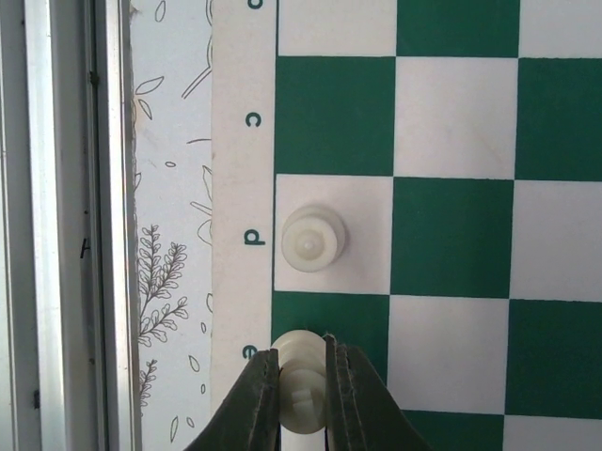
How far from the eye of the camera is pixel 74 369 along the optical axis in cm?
13.6

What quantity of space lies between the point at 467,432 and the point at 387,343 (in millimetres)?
38

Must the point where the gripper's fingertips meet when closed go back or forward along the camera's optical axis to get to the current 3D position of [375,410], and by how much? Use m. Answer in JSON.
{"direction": "back", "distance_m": 0.032}

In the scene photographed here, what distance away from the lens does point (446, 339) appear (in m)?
0.127

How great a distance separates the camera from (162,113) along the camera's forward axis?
0.431ft

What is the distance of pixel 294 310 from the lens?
129 mm

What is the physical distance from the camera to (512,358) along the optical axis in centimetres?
12.6

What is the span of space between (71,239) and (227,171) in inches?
2.32

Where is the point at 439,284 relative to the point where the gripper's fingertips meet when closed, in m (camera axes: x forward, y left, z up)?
(0.031, -0.042, 0.016)

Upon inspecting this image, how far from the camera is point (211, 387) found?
0.432ft

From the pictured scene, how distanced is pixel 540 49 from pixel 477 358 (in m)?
0.097

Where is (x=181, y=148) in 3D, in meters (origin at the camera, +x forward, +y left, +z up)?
(0.131, 0.039, 0.025)

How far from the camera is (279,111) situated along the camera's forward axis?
12.8 centimetres

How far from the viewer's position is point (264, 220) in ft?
0.423

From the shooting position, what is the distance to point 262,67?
12.8 cm

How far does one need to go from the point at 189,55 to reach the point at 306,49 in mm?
38

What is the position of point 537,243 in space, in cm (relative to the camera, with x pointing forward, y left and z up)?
(12.4, -7.3, -0.6)

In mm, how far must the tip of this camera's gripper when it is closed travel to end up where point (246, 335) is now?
40

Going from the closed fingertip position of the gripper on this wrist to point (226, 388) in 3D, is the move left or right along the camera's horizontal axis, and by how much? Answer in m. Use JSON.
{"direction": "left", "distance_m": 0.026}

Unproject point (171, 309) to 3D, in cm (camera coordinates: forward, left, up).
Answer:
(13.3, 4.3, -2.8)

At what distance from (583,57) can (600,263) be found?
6.3 cm

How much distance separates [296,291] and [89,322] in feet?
0.249
